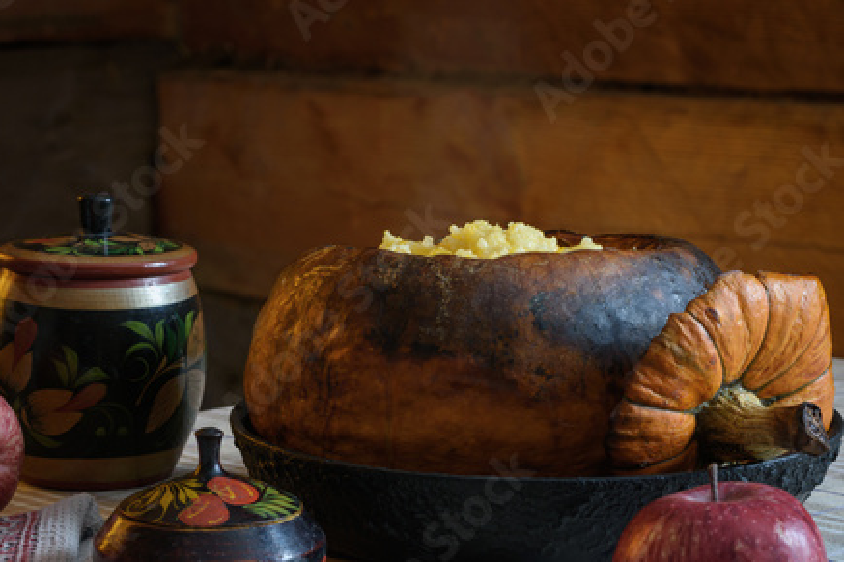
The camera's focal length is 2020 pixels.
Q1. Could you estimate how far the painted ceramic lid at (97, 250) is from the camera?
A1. 1.27 m.

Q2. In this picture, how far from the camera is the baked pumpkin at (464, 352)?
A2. 1.08 m.

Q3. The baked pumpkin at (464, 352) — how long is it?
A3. 0.26 m.

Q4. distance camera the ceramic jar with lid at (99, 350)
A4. 1.25 m.

